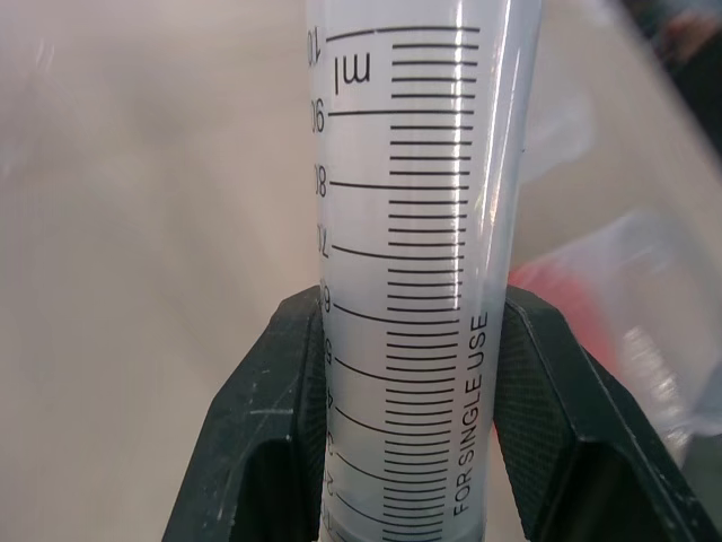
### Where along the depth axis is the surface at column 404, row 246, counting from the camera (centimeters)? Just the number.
6.7

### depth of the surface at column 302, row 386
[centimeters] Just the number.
6.4

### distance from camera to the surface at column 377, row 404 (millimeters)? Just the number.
77

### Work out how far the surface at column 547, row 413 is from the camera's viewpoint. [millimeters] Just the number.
62

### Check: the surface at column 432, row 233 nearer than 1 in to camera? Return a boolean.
False

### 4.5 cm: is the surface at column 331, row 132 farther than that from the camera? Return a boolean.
True

